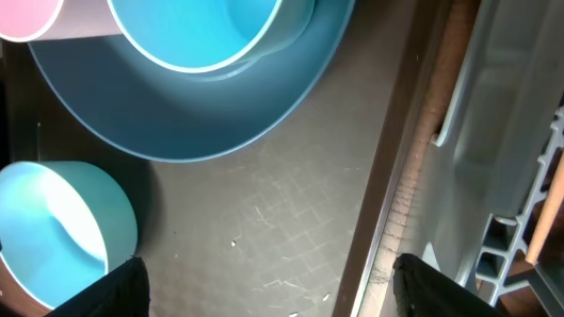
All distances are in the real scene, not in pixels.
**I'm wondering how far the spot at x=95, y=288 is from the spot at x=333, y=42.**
5.0 inches

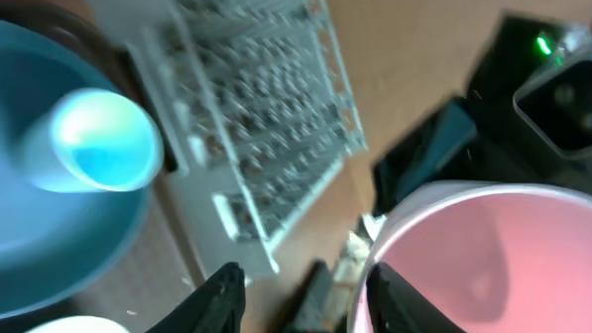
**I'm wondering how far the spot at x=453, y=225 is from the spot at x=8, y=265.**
12.0 inches

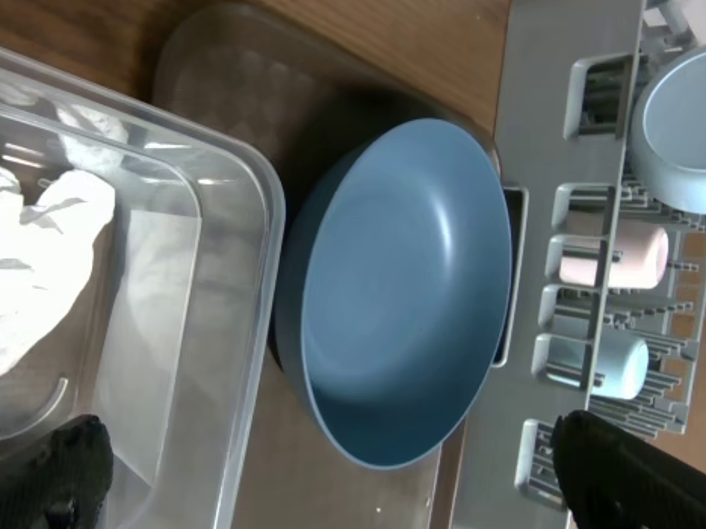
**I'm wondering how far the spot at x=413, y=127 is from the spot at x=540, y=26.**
9.0 inches

